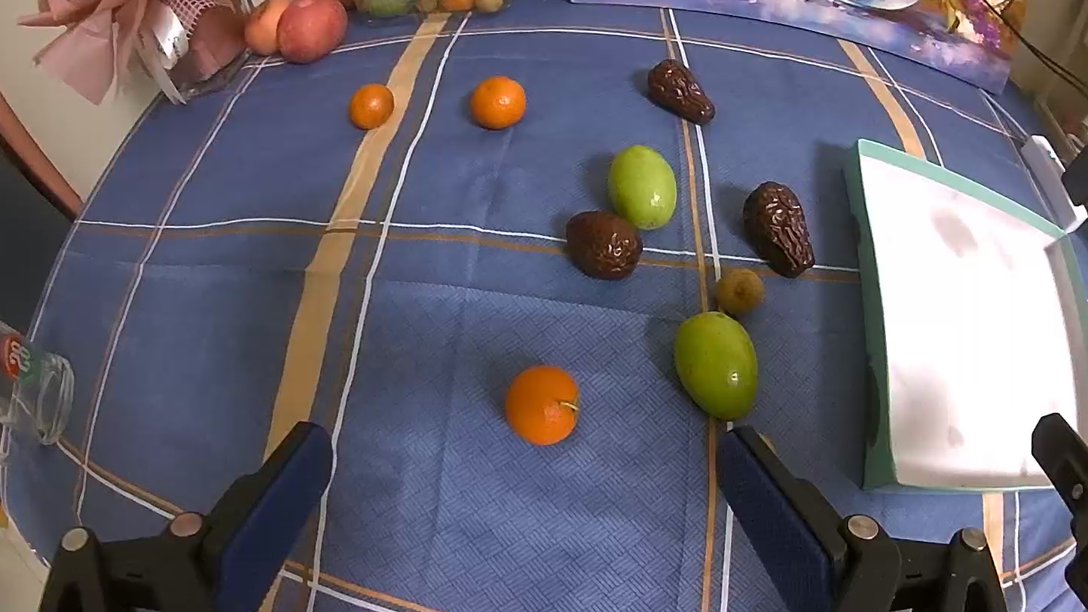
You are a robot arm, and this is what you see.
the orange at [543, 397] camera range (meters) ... 0.19
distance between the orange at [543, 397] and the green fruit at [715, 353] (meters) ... 0.08
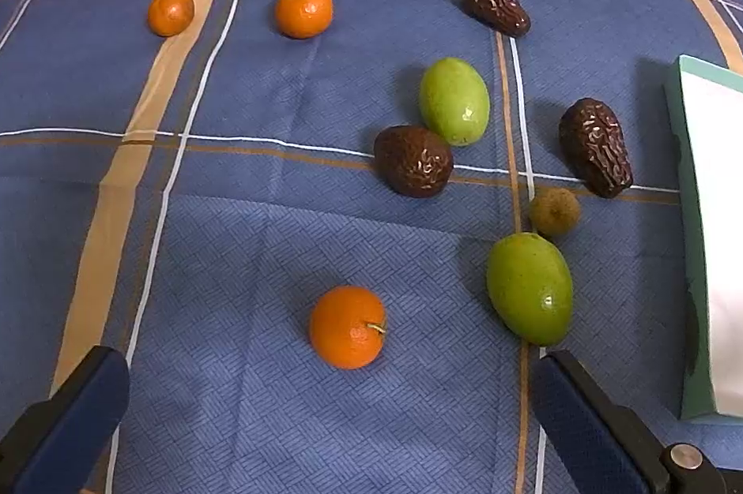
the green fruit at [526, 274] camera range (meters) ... 0.19
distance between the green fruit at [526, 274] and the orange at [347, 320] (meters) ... 0.08
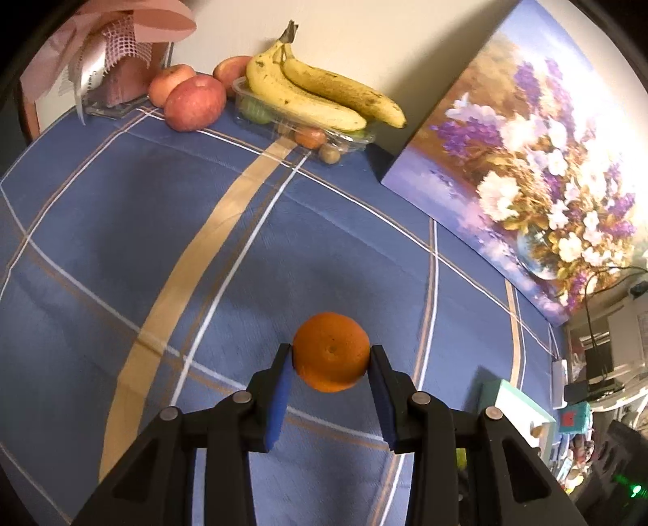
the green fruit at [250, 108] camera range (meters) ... 0.23
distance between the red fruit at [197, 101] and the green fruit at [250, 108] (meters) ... 0.07
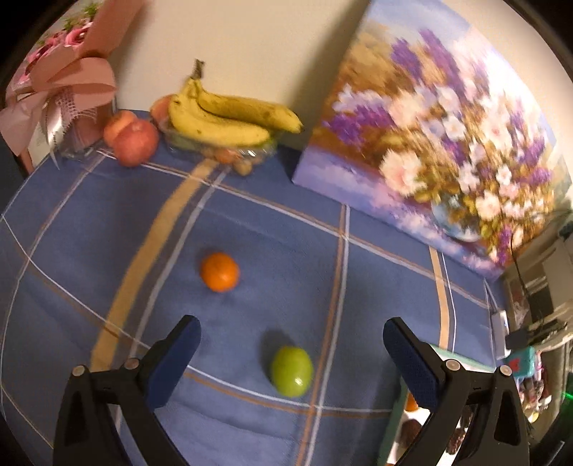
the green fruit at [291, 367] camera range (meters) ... 0.18
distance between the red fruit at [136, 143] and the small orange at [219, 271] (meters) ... 0.23
